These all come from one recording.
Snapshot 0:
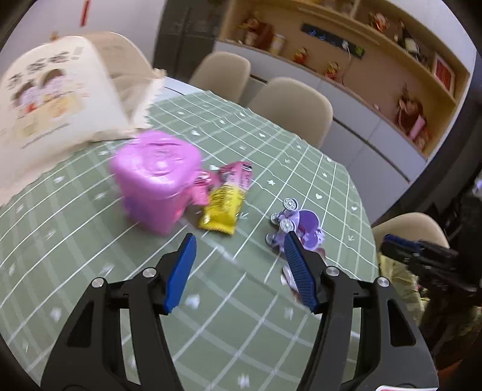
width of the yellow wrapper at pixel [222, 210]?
roughly 46mm
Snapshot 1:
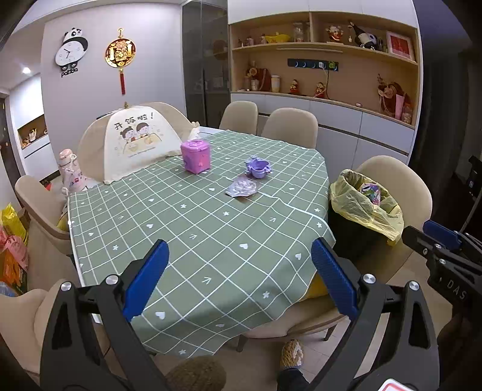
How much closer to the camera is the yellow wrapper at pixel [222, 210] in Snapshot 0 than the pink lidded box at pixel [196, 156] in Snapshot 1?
314mm
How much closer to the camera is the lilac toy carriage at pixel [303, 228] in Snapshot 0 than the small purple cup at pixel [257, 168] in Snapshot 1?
332mm
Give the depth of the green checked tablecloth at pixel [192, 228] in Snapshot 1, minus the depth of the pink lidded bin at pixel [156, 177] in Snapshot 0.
235mm
